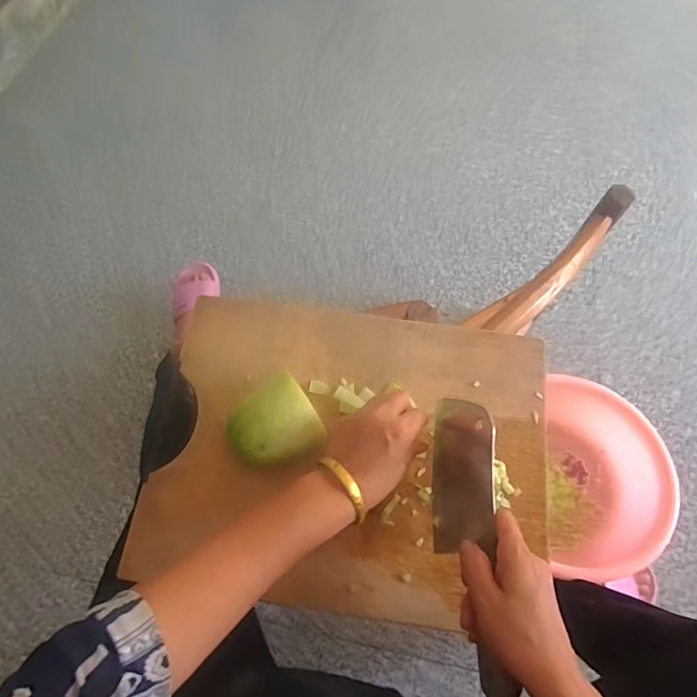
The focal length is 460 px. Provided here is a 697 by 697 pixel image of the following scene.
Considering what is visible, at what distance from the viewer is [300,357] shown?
0.504 meters

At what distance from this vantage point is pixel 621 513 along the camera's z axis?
0.751 metres

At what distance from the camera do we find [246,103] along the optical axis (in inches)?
54.06

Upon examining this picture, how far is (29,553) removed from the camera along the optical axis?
2.593 ft

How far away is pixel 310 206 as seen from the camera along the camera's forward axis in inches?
45.66

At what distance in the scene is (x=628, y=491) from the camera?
0.761 metres

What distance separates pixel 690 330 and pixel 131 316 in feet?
3.920

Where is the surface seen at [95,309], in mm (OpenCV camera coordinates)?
(-568, -88, 1031)

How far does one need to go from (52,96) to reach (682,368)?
6.274 feet

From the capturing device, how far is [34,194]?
1231mm

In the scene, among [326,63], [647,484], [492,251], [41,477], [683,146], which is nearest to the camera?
[647,484]

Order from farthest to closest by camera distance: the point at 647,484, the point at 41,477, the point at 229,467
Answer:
the point at 41,477, the point at 647,484, the point at 229,467

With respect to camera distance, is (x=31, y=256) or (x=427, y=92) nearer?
(x=31, y=256)

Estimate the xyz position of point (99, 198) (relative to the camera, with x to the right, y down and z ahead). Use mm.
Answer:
(-651, -392, 1204)

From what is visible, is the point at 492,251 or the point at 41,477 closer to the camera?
the point at 41,477

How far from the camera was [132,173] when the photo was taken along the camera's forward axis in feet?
4.136

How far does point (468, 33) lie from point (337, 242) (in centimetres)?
93.0

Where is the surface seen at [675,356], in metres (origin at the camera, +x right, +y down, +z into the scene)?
(0.664, 0.016, 0.934)

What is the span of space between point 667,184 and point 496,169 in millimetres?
424

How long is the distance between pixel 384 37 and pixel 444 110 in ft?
1.341

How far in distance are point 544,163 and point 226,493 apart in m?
1.160

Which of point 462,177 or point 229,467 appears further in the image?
point 462,177

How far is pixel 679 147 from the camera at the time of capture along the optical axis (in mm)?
1196
